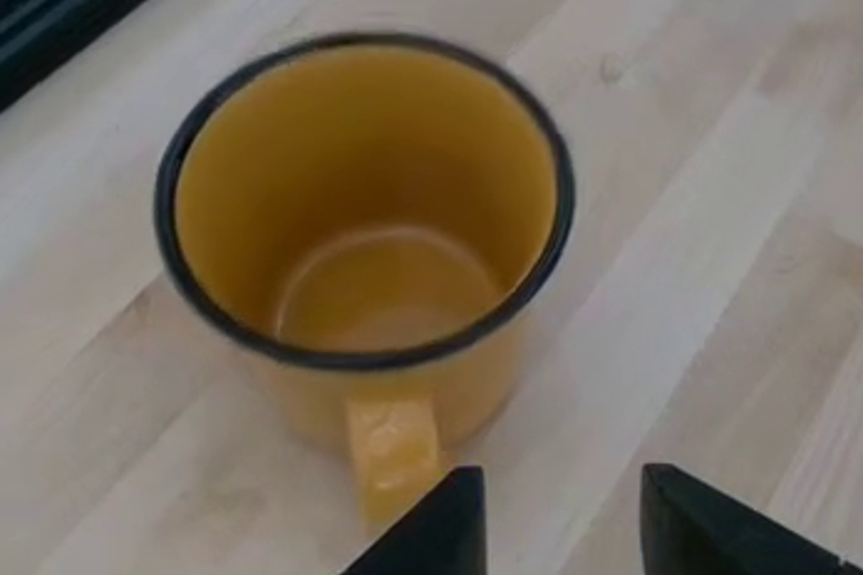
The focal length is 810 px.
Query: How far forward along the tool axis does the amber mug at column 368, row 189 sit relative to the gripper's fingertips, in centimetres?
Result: 19.7 centimetres
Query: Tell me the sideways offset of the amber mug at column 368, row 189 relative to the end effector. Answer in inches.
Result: Left by 2.1 inches
